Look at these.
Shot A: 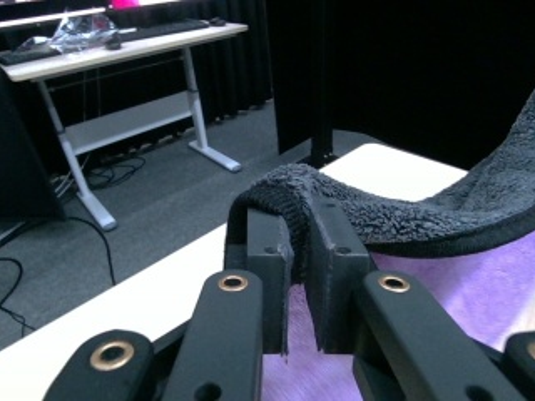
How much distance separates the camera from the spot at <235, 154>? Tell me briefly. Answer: Close to 7.6 feet.
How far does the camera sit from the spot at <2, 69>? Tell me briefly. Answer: The spot at <2, 69> sits about 4.2 feet away.
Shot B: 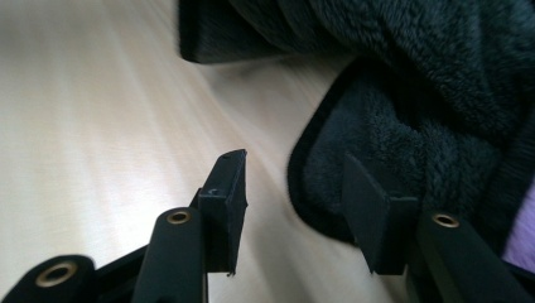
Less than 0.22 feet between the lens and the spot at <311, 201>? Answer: no
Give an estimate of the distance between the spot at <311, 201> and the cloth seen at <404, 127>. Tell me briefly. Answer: They're about 0.2 feet apart.
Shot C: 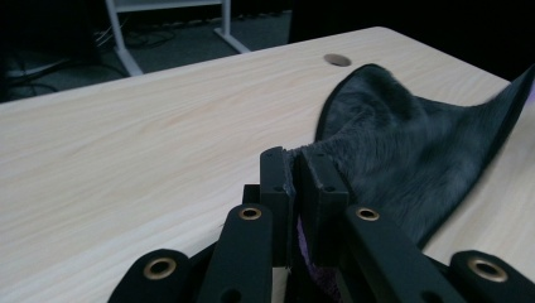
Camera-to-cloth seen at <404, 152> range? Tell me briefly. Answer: About 0.9 feet from the camera.
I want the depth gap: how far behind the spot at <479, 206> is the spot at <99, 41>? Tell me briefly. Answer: 5.1 feet more distance.
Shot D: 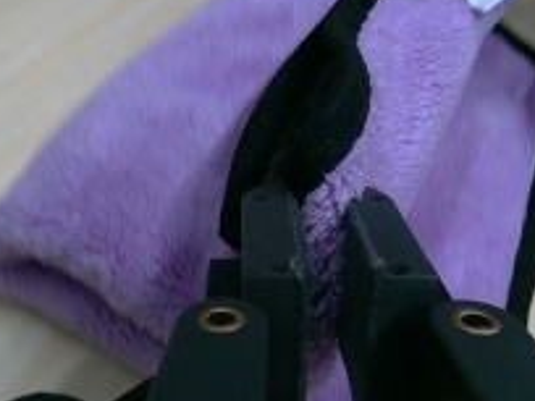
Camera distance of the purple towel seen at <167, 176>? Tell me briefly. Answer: 0.5 feet.
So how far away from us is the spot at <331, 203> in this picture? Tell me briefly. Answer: Somewhere near 0.3 feet.
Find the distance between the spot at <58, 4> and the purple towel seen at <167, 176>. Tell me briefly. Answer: roughly 0.3 feet
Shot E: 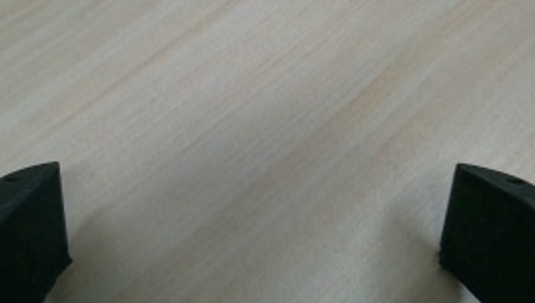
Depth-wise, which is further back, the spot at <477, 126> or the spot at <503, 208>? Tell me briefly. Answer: It would be the spot at <477, 126>.
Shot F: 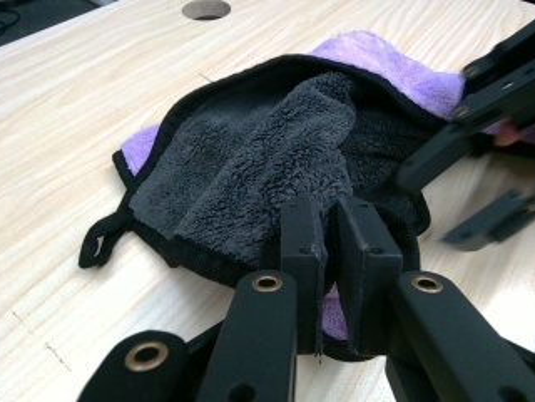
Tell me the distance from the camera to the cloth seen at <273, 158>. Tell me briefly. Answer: Roughly 0.5 feet.
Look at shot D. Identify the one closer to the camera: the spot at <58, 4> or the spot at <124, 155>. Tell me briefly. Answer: It looks like the spot at <124, 155> is nearer.
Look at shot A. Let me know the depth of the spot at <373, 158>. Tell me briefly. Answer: It's roughly 2.3 feet from the lens.
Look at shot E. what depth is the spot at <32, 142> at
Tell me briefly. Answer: Close to 0.4 feet.
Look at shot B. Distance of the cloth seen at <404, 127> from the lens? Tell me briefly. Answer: Around 0.4 feet.
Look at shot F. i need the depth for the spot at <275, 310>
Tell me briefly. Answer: The camera is 0.2 feet from the spot at <275, 310>.
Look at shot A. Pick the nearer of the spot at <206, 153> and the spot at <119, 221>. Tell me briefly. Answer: The spot at <119, 221>.
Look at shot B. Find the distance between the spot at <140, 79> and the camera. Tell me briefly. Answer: The depth is 0.5 feet.
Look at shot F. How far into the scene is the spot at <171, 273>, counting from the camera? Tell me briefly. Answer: The depth is 0.6 feet.
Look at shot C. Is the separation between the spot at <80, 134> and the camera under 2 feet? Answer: yes
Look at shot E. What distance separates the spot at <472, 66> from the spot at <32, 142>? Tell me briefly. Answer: Approximately 0.4 feet.
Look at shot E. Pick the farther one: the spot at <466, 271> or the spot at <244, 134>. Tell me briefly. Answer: I'd go with the spot at <244, 134>.
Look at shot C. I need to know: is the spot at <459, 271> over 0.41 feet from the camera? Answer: no
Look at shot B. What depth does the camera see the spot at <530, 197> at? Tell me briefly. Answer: 0.4 feet.
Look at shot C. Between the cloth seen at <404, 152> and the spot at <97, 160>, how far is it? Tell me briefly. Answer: About 1.0 feet apart.
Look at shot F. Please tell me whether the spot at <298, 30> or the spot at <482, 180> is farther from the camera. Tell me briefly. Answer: My answer is the spot at <298, 30>.
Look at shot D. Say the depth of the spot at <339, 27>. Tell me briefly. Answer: 0.5 feet or so.
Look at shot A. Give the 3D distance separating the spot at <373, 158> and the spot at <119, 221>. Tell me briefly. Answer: About 4.8 feet, straight-line.
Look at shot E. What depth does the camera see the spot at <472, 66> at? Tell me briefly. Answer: 0.4 feet from the camera.
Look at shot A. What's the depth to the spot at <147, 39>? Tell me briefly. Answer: Estimated at 5.4 feet.
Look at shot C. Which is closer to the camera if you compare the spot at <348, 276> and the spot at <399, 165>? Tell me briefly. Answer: Should be the spot at <348, 276>.
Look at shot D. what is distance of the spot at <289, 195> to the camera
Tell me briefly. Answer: It's 0.3 feet away.
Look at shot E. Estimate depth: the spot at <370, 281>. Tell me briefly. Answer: The camera is 0.3 feet from the spot at <370, 281>.
